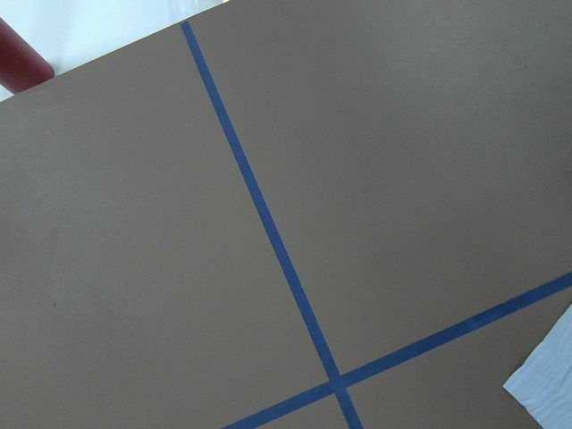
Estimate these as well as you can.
distance from camera to the surface at (x=548, y=362)? I need it in cm. Format: JSON Answer: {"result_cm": 32.0}
From where this photo was taken, how far away is the surface at (x=556, y=294)? I need it in cm. Format: JSON Answer: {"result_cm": 33.4}
distance from camera to the surface at (x=481, y=323)? I need it in cm. Format: JSON Answer: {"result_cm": 33.5}
What's the depth of the surface at (x=423, y=120) in this frame? I need it in cm. Format: JSON Answer: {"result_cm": 39.0}
does the surface at (x=480, y=62) sit further than 90 centimeters away from the lens
Format: JSON Answer: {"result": false}
